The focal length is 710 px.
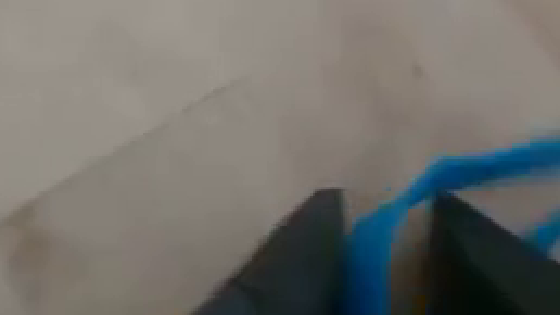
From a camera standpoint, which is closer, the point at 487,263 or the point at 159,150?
the point at 487,263

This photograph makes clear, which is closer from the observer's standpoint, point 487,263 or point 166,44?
point 487,263

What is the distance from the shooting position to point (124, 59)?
0.117m

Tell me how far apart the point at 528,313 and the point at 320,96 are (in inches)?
2.18

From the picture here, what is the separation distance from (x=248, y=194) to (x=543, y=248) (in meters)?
0.046

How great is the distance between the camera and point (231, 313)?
2.72 inches

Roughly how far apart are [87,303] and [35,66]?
0.039 m

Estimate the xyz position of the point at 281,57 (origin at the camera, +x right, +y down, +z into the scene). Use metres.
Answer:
(0.000, -0.017, 0.116)

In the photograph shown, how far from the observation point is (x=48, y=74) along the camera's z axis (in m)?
0.118

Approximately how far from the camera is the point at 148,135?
0.376ft

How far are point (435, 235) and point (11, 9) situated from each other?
0.079m

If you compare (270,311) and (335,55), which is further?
(335,55)

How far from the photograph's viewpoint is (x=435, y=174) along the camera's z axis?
0.358 feet

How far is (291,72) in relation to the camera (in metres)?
0.116

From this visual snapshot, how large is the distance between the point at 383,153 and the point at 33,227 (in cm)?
5.5

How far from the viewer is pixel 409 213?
10.9cm

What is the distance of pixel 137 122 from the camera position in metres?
0.115

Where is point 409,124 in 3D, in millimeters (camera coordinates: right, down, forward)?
(21, -5, 113)

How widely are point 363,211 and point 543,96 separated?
0.116ft

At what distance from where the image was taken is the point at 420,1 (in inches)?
4.63

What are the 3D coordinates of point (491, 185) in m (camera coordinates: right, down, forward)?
(0.033, 0.004, 0.110)
